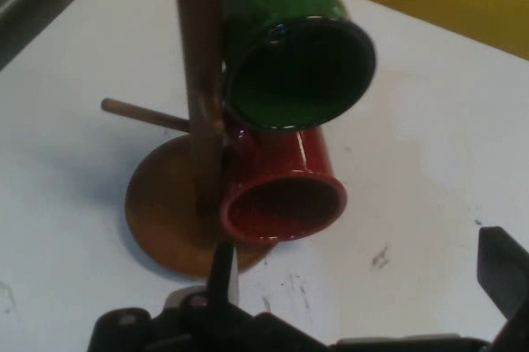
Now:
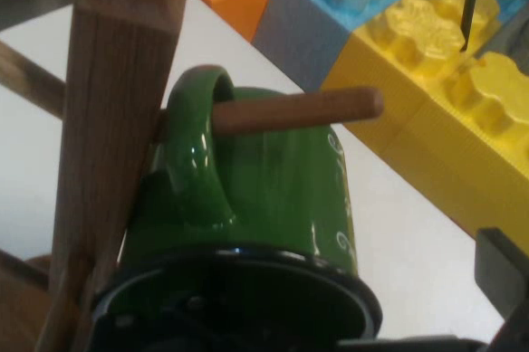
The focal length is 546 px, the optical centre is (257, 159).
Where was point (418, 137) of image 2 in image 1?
out of view
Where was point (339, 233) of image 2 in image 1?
[337, 7]
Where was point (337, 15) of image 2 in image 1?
out of view
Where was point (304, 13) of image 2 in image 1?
out of view
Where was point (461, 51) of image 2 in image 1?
out of view
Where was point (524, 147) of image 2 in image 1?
out of view
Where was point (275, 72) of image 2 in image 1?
out of view
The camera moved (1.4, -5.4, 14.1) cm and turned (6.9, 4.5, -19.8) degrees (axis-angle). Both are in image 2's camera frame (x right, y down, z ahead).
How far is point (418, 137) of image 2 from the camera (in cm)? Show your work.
Match in image 1: out of view, so can't triangulate
Estimated depth: about 89.9 cm
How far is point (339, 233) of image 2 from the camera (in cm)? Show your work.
Match in image 1: (337, 7)
Lens distortion: small
Without the rotation = (337, 7) rotated by (-6.9, -4.5, 19.8) degrees = (327, 103)
Shift in y = 103 - 233 = -130 px
Pixels from centre = 103 - 159 = -56 px
Depth = (focal length * move down - pixels from centre * move ahead) / shift = (546 * (-5.4) - (-56) * 14.1) / (-130) = (-2948.4 - (-789.6)) / (-130) = -2158.8 / (-130) = 16.6 cm
